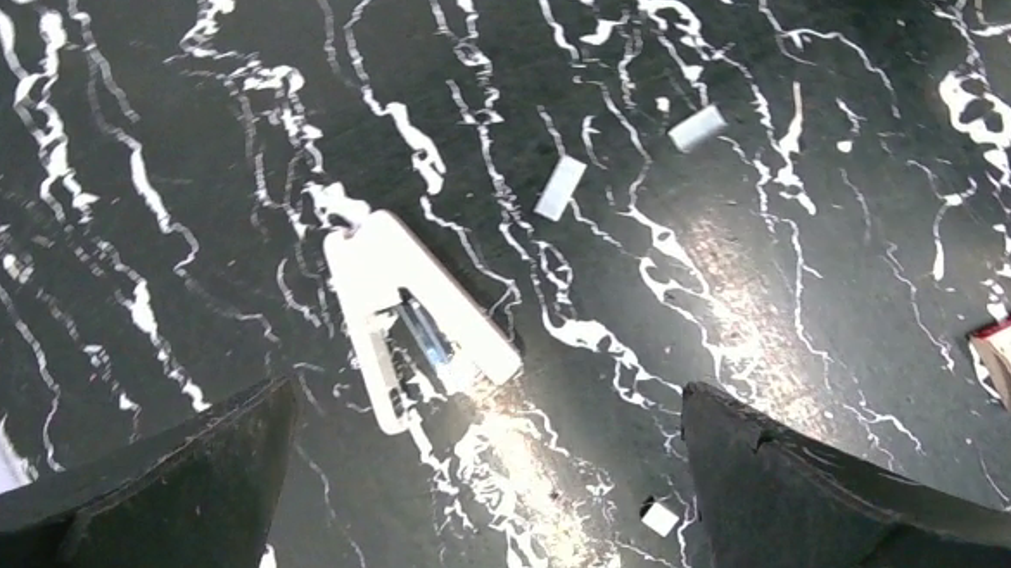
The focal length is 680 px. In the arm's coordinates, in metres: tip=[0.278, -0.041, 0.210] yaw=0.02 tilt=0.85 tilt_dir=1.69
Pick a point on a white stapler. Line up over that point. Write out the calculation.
White stapler: at (389, 263)
Going straight down, the gripper lands at: (528, 339)
Error right in the picture ≈ -0.066 m
Error up in the picture ≈ 0.037 m
Picture right, in the arm's axes = (cos(yaw), sin(yaw)) = (cos(0.02), sin(0.02)) = (1.000, 0.020)
Picture up, in the arm's axes = (-sin(yaw), cos(yaw)) = (-0.020, 1.000)
Move = error right × picture right + error up × picture up = -0.066 × (1.000, 0.020) + 0.037 × (-0.020, 1.000) = (-0.067, 0.036) m
Goal = tip + move = (0.278, -0.041) + (-0.067, 0.036) = (0.211, -0.005) m
Distance to move = √((-0.067)² + 0.036²) = 0.076 m
Lined up to begin with (within 0.02 m)? 0.076 ≥ 0.02, so no
